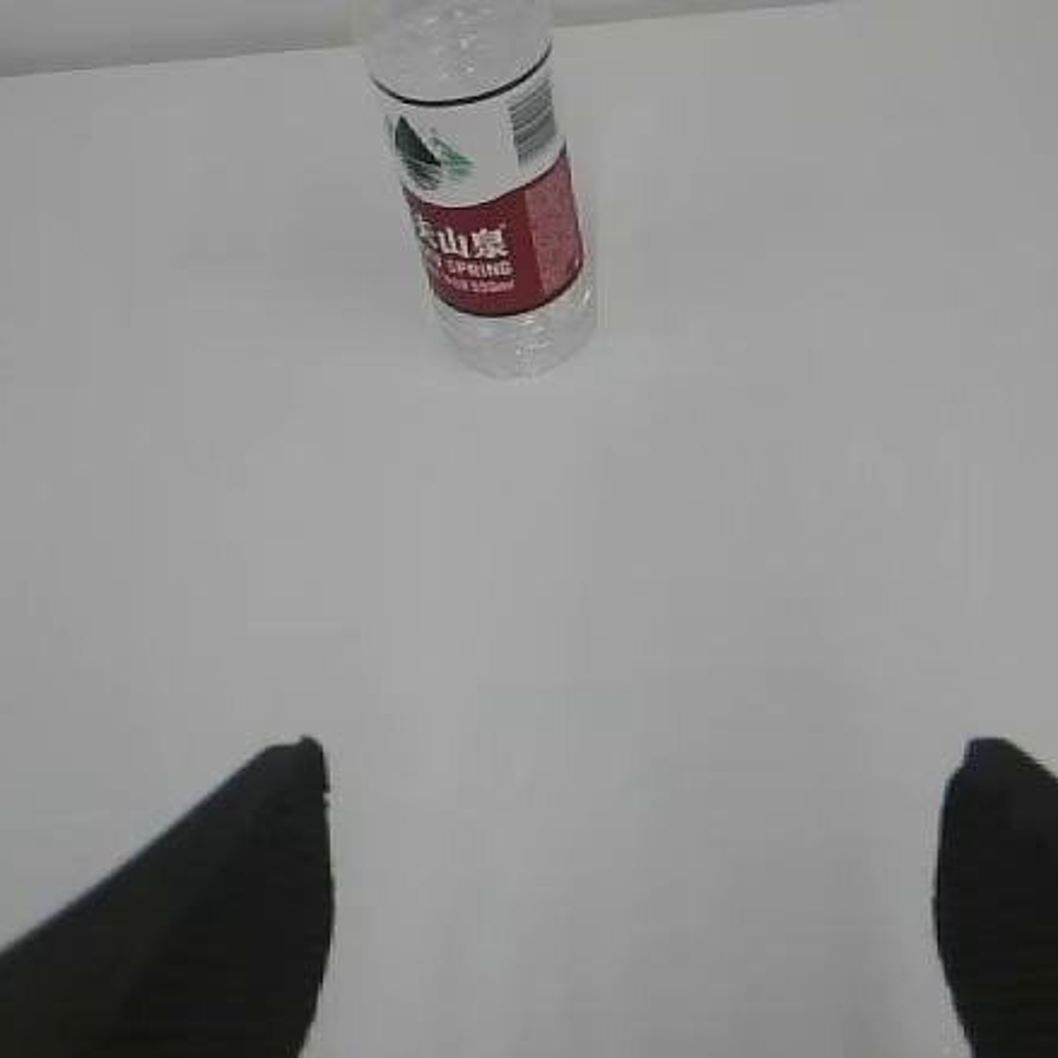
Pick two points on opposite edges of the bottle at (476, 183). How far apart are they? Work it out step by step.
Actual size ≈ 5.7 cm
Endpoints: (404, 195), (573, 168)
Size in the image = √((573 − 404)² + (195 − 168)²) = 171 px
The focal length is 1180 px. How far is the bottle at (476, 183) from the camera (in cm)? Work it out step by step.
Distance = focal length × actual size / size in the image = 1180 × 5.7 / 171 = 39.3 cm
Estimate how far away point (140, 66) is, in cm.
56.2
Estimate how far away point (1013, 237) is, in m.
0.463
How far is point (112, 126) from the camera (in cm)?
53.6
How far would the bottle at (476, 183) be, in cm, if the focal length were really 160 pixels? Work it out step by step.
Distance = focal length × actual size / size in the image = 160 × 5.7 / 171 = 5.3 cm
